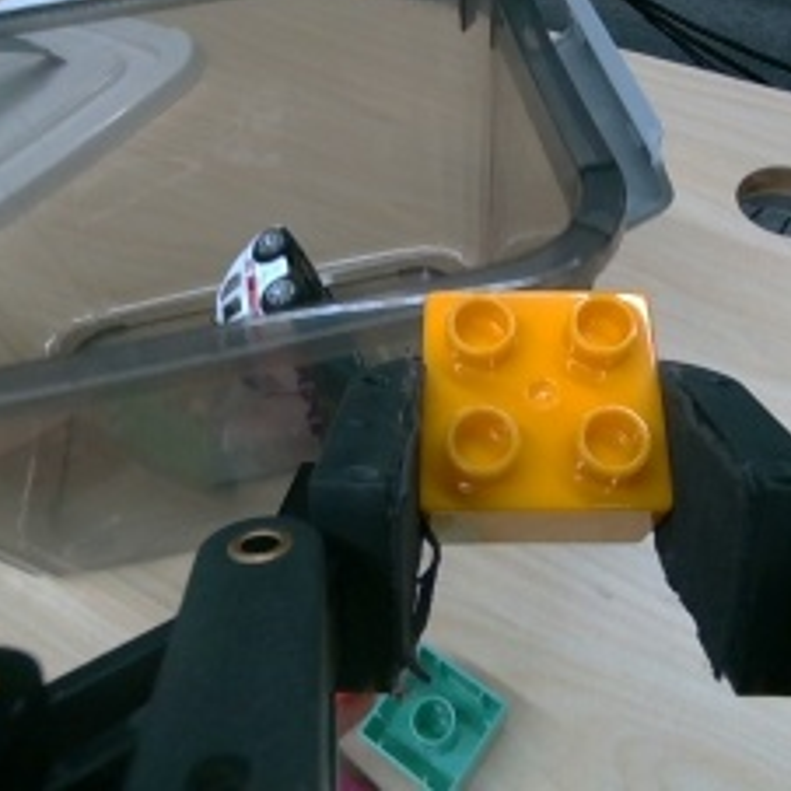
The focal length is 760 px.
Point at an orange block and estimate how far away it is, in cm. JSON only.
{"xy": [544, 467], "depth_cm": 9.3}
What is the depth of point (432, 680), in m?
0.23
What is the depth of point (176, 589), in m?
0.27
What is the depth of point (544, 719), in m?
0.24
